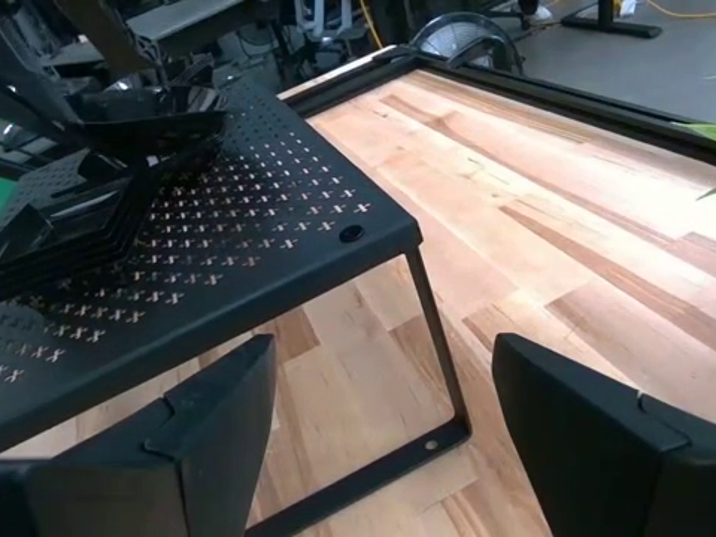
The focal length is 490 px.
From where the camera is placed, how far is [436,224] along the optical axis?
1.333 ft

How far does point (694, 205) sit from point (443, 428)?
0.789 feet

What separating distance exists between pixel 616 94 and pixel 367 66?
2.10 meters

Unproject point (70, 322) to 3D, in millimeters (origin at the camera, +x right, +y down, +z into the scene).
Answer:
(-112, 21, 183)

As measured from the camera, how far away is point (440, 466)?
241 mm

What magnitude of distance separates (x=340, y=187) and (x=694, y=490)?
17.1cm

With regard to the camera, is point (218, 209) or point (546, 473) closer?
point (546, 473)

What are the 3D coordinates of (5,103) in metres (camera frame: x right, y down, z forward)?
(-0.162, -0.076, 0.215)

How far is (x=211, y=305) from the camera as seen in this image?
0.552 ft

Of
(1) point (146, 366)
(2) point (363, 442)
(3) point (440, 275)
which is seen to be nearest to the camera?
(1) point (146, 366)

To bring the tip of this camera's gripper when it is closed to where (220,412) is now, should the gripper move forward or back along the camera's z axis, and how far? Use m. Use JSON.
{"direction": "back", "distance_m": 0.039}

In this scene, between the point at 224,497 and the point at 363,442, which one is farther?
the point at 363,442

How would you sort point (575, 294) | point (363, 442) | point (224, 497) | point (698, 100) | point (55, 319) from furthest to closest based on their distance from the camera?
1. point (698, 100)
2. point (575, 294)
3. point (363, 442)
4. point (55, 319)
5. point (224, 497)

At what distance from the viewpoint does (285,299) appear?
169mm

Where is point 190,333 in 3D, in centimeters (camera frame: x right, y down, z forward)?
(-5.7, 2.2, 16.2)

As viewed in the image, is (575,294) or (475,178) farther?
(475,178)

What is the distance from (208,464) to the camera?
66 mm

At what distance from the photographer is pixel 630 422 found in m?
0.07

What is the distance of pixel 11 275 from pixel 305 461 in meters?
0.17

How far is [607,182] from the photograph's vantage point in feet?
1.26

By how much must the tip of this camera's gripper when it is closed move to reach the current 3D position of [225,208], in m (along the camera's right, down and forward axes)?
(-0.069, -0.047, 0.114)

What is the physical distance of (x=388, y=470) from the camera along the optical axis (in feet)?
0.81

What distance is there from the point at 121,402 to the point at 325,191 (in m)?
0.24

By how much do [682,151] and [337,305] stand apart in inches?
11.67

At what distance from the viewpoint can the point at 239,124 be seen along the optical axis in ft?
1.00

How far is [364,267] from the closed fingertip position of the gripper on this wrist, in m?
0.07

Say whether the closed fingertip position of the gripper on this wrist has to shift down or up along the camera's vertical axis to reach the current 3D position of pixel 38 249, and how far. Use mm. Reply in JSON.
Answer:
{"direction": "up", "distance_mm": 26}
